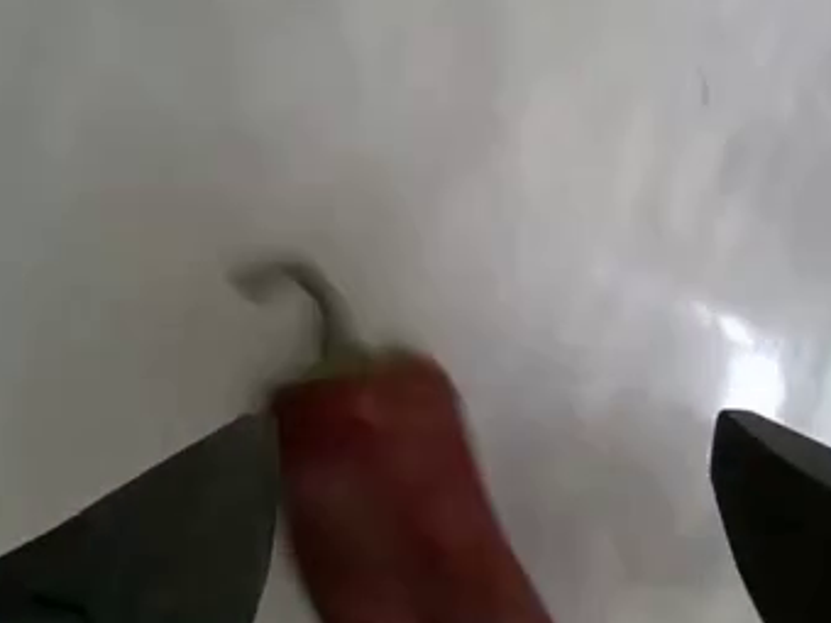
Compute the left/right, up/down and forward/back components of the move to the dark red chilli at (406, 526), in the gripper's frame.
0.5 in to the left, 0.9 in down, 0.5 in forward
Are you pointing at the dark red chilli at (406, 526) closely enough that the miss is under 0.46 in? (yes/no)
No
